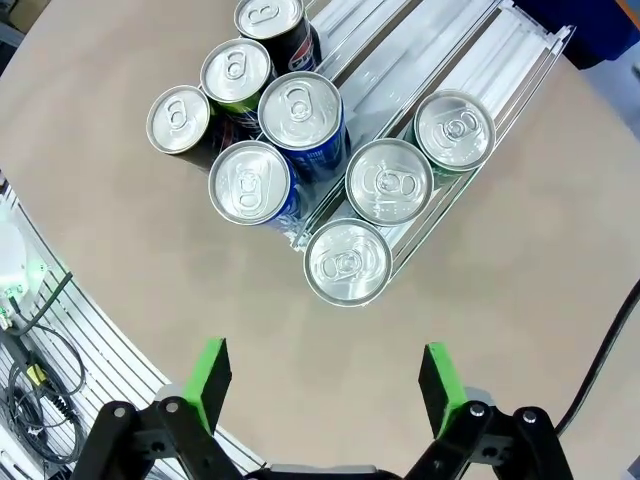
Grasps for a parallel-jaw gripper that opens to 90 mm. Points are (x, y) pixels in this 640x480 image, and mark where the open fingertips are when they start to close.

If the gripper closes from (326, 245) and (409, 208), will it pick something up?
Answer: No

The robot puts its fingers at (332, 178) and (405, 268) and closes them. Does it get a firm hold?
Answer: Yes

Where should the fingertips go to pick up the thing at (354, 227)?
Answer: [[356, 135], [416, 240]]

